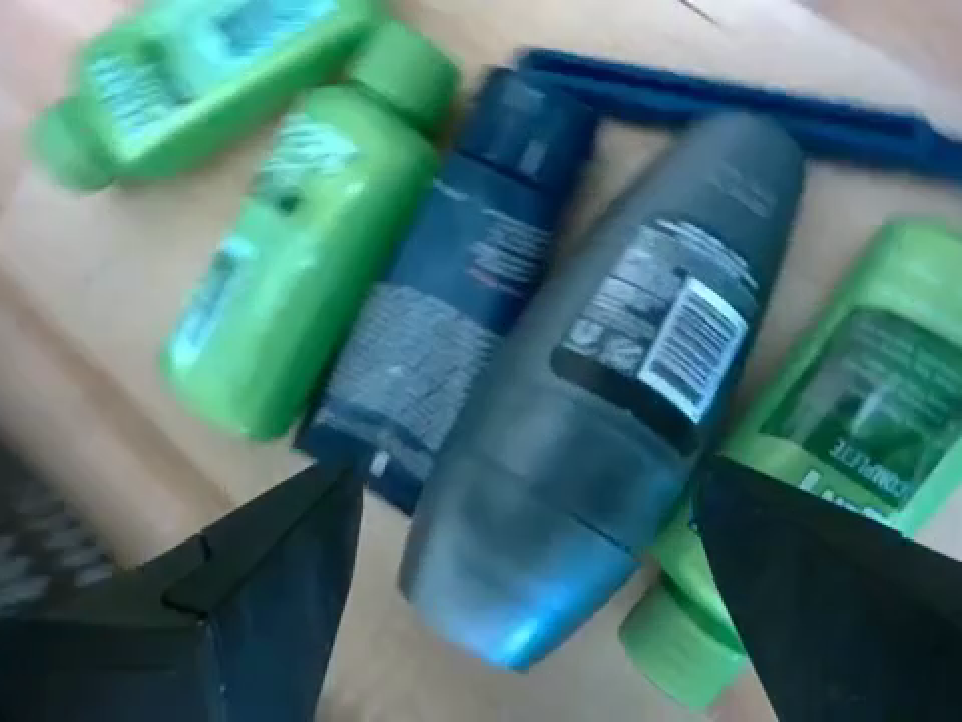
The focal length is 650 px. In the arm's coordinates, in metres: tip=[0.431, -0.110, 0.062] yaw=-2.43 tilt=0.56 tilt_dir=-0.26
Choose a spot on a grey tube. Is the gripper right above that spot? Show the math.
Grey tube: pixel (626, 382)
Spot straight below the gripper: (532, 481)
Offset right in the image ≈ 0.016 m
Offset up in the image ≈ 0.017 m
Image right, in the arm's axes = (cos(yaw), sin(yaw)) = (cos(-2.43), sin(-2.43)) = (-0.757, -0.653)
Image up, in the arm's axes = (-sin(yaw), cos(yaw)) = (0.653, -0.757)
Move = offset right × image right + offset up × image up = 0.016 × (-0.757, -0.653) + 0.017 × (0.653, -0.757) = (-0.001, -0.023) m
New position = tip + move = (0.431, -0.110) + (-0.001, -0.023) = (0.430, -0.133) m
Distance to move = √((-0.001)² + (-0.023)²) = 0.023 m
Lined up (within 0.02 m)? 0.023 ≥ 0.02, so no
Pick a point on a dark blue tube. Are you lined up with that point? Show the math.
Dark blue tube: pixel (465, 261)
Spot straight below the gripper: (532, 481)
Offset right in the image ≈ -0.018 m
Offset up in the image ≈ 0.045 m
Image right, in the arm's axes = (cos(yaw), sin(yaw)) = (cos(-2.43), sin(-2.43)) = (-0.757, -0.653)
Image up, in the arm's axes = (-sin(yaw), cos(yaw)) = (0.653, -0.757)
Move = offset right × image right + offset up × image up = -0.018 × (-0.757, -0.653) + 0.045 × (0.653, -0.757) = (0.043, -0.022) m
New position = tip + move = (0.431, -0.110) + (0.043, -0.022) = (0.474, -0.132) m
Distance to move = √(0.043² + (-0.022)²) = 0.048 m
Lined up (within 0.02 m)? 0.048 ≥ 0.02, so no
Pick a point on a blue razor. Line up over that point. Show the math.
Blue razor: pixel (810, 129)
Spot straight below the gripper: (532, 481)
Offset right in the image ≈ 0.052 m
Offset up in the image ≈ 0.070 m
Image right, in the arm's axes = (cos(yaw), sin(yaw)) = (cos(-2.43), sin(-2.43)) = (-0.757, -0.653)
Image up, in the arm's axes = (-sin(yaw), cos(yaw)) = (0.653, -0.757)
Move = offset right × image right + offset up × image up = 0.052 × (-0.757, -0.653) + 0.070 × (0.653, -0.757) = (0.006, -0.087) m
New position = tip + move = (0.431, -0.110) + (0.006, -0.087) = (0.437, -0.197) m
Distance to move = √(0.006² + (-0.087)²) = 0.087 m
Lined up to begin with (within 0.02 m)? 0.087 ≥ 0.02, so no
